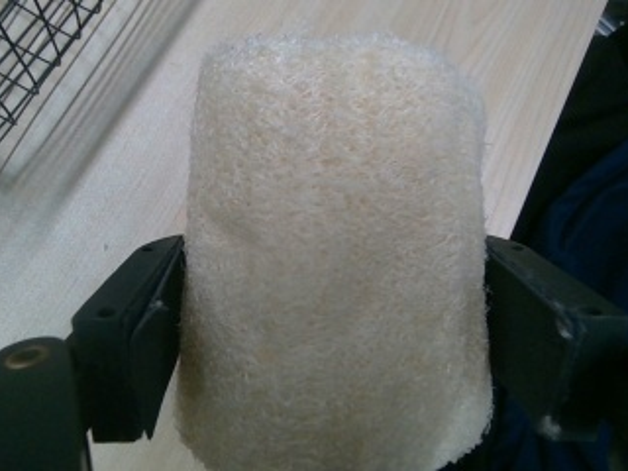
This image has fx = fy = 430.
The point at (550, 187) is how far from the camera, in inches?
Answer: The camera is 12.0 in from the point at (550, 187).
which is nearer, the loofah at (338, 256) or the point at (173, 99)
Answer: The loofah at (338, 256).
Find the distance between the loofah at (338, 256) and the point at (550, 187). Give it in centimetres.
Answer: Straight line: 28.4 cm.
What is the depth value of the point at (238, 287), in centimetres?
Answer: Somewhere near 7.5 cm.
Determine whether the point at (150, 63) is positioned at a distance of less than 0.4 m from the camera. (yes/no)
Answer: yes
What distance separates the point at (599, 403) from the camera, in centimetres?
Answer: Roughly 7.0 cm from the viewpoint.
